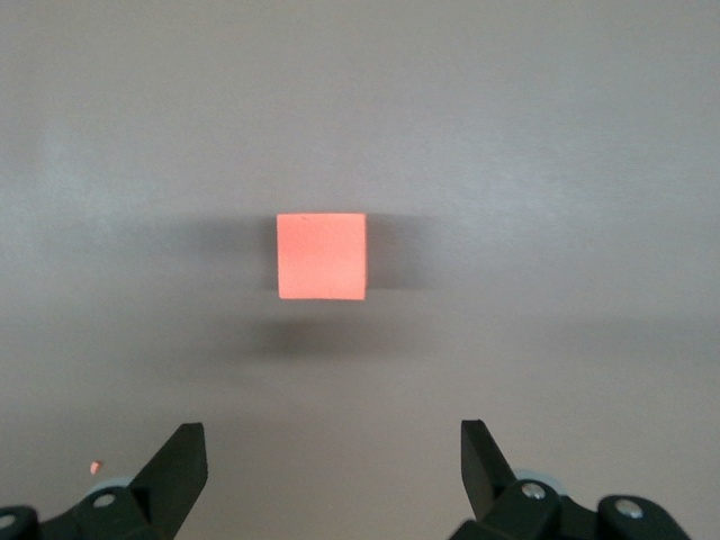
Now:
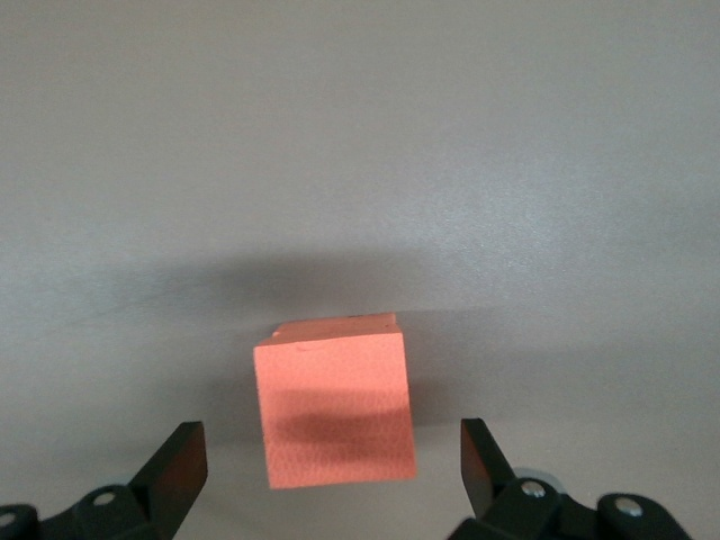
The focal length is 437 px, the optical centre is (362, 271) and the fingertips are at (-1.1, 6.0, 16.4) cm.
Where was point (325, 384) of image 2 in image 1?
[316, 240]
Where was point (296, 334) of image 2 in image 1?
[301, 213]
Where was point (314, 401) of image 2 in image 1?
[308, 249]
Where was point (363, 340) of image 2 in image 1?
[341, 216]
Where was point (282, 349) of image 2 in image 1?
[293, 217]
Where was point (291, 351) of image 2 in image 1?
[298, 218]
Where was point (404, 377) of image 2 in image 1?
[363, 244]
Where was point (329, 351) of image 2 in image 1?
[319, 221]
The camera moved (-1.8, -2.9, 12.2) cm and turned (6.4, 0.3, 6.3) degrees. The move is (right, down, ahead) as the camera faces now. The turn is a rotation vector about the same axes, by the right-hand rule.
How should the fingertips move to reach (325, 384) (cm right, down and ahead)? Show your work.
Match in image 1: (316, 240)
Lens distortion: small
Corrected for the turn = (316, 240) rotated by (-6.4, -0.3, -6.3) degrees = (313, 294)
Parallax in y = 294 - 384 = -90 px
Pixels from centre = 294 - 271 = 23 px
Depth = (focal length * move down - pixels from centre * move ahead) / parallax = (437 * (-2.9) - 23 * 12.2) / (-90) = (-1267.3 - 280.6) / (-90) = -1547.9 / (-90) = 17.2 cm
Right of the camera = (x - centre x) * depth / focal length = (325 - 362) * 17.2 / 437 = -1.5 cm
Down from the camera = (y - centre y) * depth / focal length = (384 - 271) * 17.2 / 437 = 4.4 cm
From the fingertips = (right, down, depth) - fingertips = (-1.5, 4.4, 17.2) - (-1.1, 6.0, 16.4) = (-0.4, -1.6, 0.8) cm
Between the fingers? maybe
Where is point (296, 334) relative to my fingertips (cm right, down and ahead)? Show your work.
Match in image 1: (301, 213)
Lens distortion: small
Corrected for the turn = (301, 213) rotated by (-6.4, -0.3, -6.3) degrees = (296, 269)
Parallax in y = 269 - 334 = -65 px
Pixels from centre = 269 - 271 = -2 px
Depth = (focal length * move down - pixels from centre * move ahead) / parallax = (437 * (-2.9) - (-2) * 12.2) / (-65) = (-1267.3 - (-24.4)) / (-65) = -1242.9 / (-65) = 19.1 cm
Right of the camera = (x - centre x) * depth / focal length = (296 - 362) * 19.1 / 437 = -2.9 cm
Down from the camera = (y - centre y) * depth / focal length = (334 - 271) * 19.1 / 437 = 2.8 cm
From the fingertips = (right, down, depth) - fingertips = (-2.9, 2.8, 19.1) - (-1.1, 6.0, 16.4) = (-1.8, -3.2, 2.7) cm
Between the fingers? no
